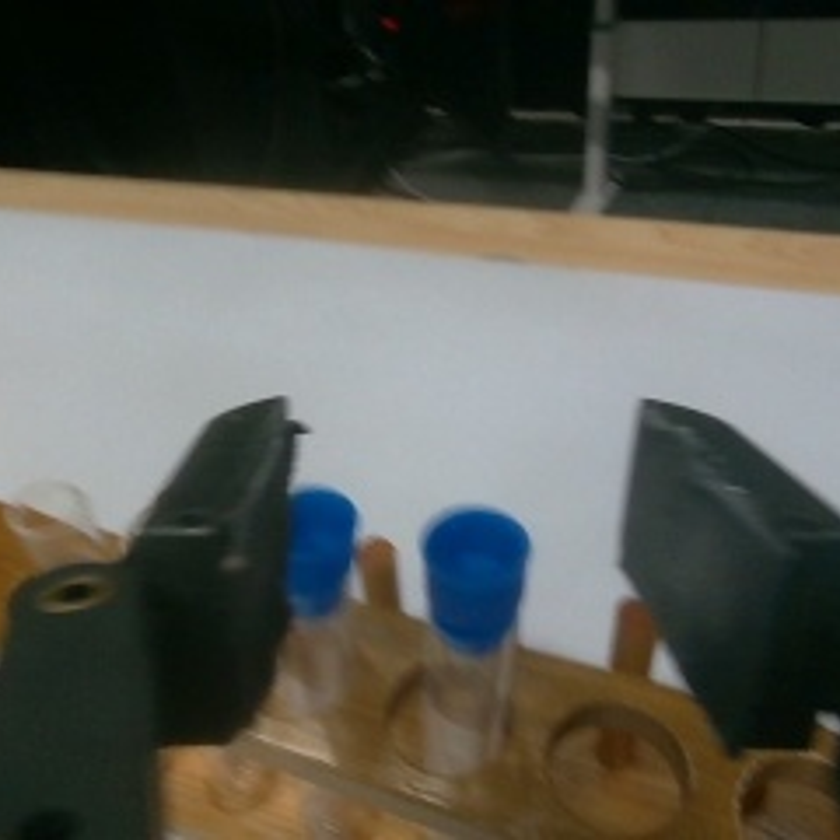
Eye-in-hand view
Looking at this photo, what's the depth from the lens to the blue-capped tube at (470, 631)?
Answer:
About 11.5 cm
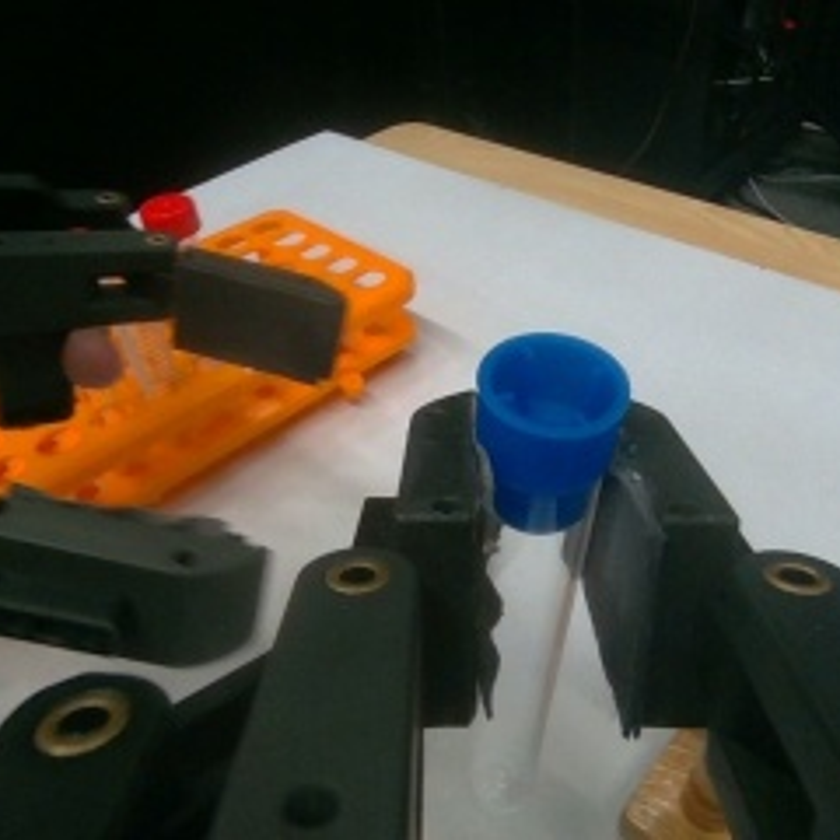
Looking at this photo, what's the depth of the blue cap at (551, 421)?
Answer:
About 7.4 cm
